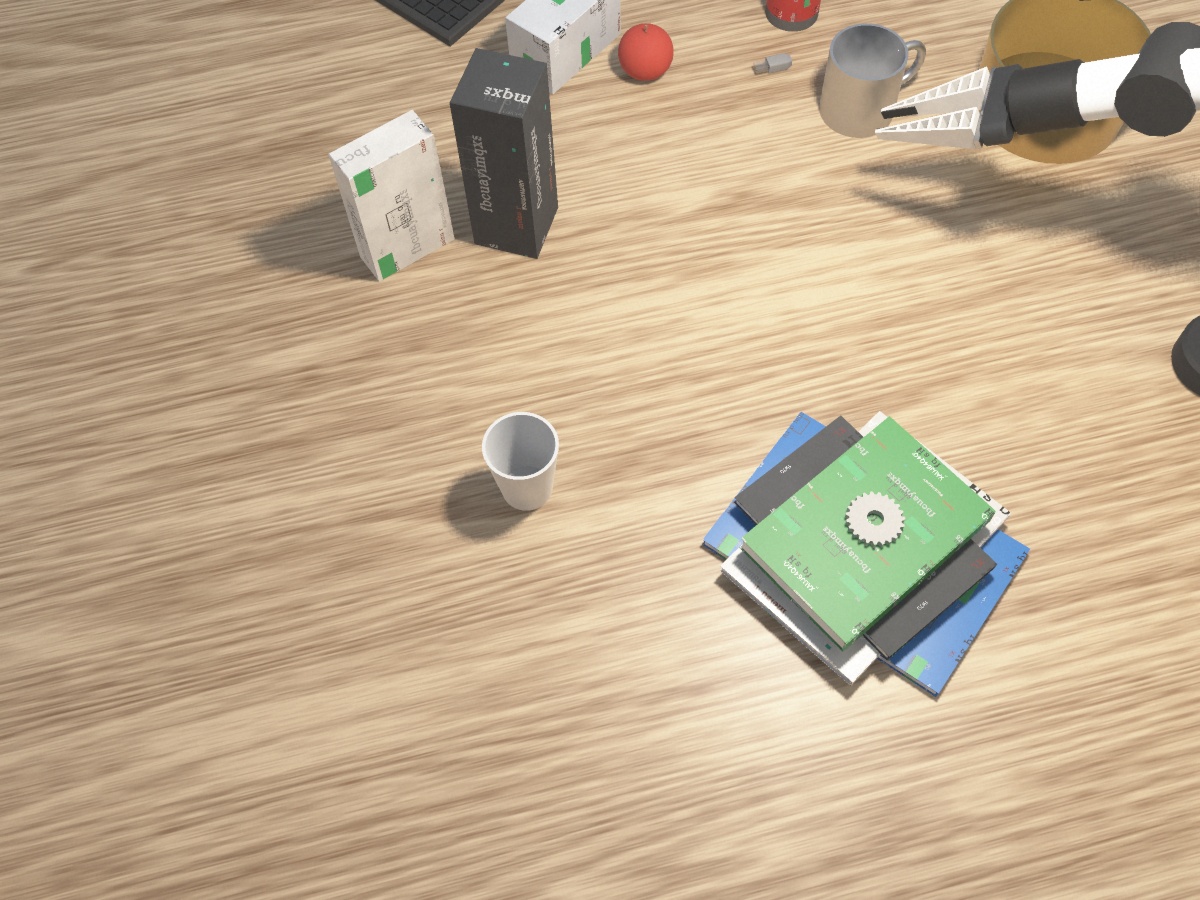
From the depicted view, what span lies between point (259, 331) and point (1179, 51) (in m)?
0.894

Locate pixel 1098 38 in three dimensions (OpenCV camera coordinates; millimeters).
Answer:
(553, -456, 1406)

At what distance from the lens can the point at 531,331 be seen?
1.290 meters

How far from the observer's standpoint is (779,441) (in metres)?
1.211

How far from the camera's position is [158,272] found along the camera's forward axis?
52.59 inches

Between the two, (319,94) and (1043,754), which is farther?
(319,94)

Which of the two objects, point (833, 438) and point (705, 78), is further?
point (705, 78)

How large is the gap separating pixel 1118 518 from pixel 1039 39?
588mm

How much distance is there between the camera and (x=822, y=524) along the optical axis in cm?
112.2

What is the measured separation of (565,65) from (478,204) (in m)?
0.250

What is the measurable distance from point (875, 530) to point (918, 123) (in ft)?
1.313

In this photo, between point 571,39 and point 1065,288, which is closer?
point 1065,288

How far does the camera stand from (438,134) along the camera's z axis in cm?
141.7

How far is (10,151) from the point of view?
55.88 inches

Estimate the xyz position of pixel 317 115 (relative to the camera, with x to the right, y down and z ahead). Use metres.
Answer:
(-0.320, -0.379, 1.435)

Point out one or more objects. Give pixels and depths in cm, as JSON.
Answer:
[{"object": "cup", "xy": [520, 456], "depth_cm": 119.9}]

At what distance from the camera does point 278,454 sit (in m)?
1.229

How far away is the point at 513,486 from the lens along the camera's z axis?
3.721 feet
